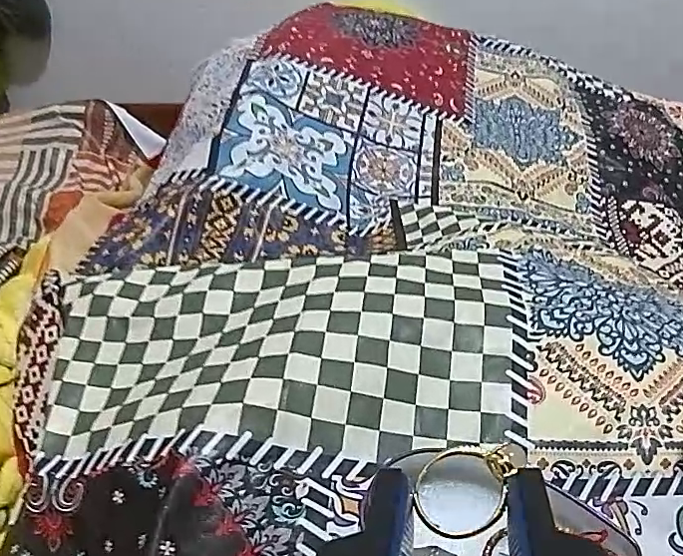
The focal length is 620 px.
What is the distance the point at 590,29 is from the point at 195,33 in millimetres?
962

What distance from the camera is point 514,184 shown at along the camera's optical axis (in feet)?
1.942

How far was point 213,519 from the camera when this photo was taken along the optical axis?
0.225 metres

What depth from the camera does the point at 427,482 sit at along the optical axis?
21.8 centimetres

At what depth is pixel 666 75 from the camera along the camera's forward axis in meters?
1.332

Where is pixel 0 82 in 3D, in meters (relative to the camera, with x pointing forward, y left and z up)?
(1.448, 0.963, 0.545)

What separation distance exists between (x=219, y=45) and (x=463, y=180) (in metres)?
1.082

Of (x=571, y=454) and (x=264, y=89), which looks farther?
(x=264, y=89)

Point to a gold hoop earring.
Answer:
(458,503)

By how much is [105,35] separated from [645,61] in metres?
1.374

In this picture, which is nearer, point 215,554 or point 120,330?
point 215,554

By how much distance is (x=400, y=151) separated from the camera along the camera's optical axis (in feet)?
2.005

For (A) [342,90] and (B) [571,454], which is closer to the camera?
(B) [571,454]

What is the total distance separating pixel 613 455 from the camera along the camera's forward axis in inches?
9.69

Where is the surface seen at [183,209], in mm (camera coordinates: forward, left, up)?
(481, 128, 56)

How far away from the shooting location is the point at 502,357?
281 mm

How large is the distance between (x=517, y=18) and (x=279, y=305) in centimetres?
126.8

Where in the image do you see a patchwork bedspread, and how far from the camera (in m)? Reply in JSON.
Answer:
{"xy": [303, 371], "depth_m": 0.266}

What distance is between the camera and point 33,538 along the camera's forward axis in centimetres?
24.5
